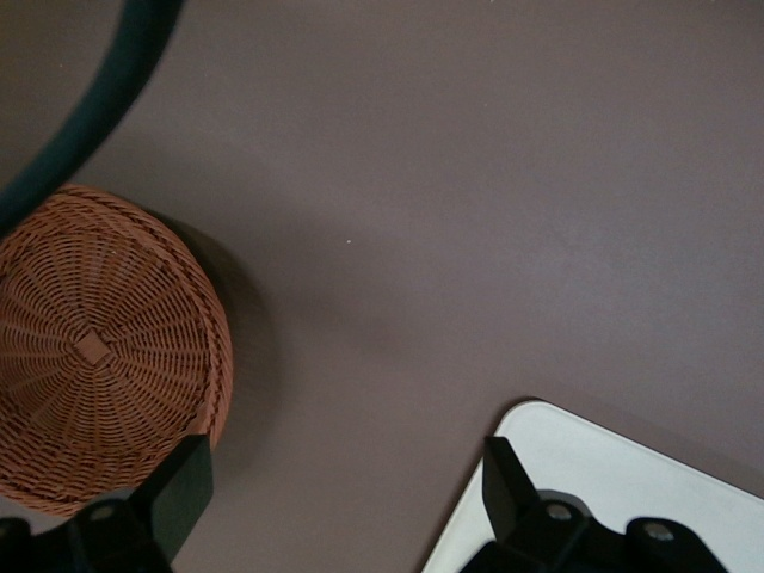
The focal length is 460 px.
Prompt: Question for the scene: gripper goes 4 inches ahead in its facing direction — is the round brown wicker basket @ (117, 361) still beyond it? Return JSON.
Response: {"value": true}

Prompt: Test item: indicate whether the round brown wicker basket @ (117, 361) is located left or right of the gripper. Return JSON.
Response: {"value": "left"}

